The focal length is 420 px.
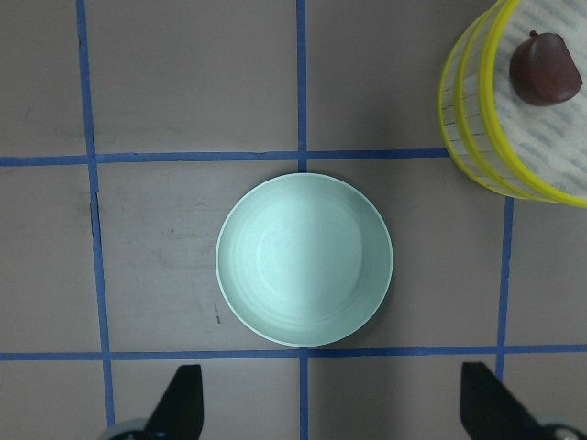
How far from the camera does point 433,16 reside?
18.38 inches

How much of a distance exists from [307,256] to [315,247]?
15 millimetres

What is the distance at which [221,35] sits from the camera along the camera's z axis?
470 millimetres

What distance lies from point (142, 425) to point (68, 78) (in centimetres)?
42.7

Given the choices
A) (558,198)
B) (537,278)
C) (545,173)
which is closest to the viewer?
(558,198)

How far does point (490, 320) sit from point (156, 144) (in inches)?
17.63

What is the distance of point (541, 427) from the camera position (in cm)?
11.3

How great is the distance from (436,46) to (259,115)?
211 mm

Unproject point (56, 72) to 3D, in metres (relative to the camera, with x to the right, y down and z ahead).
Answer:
(-0.270, -0.164, 0.474)

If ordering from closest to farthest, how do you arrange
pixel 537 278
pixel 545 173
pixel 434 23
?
pixel 545 173, pixel 434 23, pixel 537 278

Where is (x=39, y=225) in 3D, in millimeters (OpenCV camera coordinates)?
(-303, 8, 497)

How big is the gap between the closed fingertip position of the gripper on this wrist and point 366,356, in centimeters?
38.3

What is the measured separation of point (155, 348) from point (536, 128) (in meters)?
0.481

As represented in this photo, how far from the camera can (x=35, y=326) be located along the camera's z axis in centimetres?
51.4

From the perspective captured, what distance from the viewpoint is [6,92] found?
1.564ft

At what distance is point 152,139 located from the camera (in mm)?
484

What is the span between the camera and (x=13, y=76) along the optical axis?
0.475m

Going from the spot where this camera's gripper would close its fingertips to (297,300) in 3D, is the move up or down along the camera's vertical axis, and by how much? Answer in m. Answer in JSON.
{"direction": "down", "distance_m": 0.038}

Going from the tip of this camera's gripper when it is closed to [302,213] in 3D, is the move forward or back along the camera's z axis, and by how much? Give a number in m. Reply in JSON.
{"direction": "forward", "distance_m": 0.333}

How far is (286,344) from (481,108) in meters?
0.319

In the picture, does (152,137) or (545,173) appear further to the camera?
(152,137)

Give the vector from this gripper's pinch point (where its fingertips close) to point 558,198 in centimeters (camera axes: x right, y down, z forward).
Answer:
(21.9, -7.7, 21.5)

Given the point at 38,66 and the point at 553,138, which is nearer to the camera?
the point at 553,138

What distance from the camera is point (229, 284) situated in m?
0.490

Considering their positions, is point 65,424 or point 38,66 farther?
point 65,424

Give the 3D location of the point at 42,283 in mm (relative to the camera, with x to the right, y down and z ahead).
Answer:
(-305, 77, 506)

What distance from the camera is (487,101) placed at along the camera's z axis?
1.188 ft
